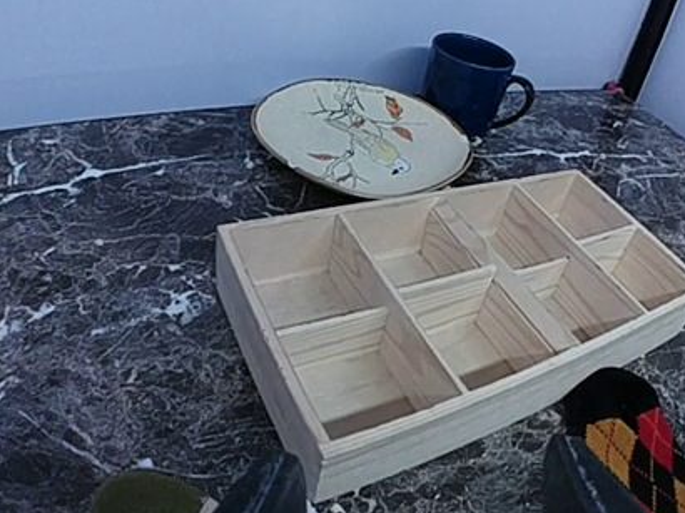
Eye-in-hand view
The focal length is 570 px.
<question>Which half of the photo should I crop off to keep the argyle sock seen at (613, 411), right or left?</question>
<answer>Left.</answer>
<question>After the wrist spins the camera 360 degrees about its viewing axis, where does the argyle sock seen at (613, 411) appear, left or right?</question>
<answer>Right.</answer>
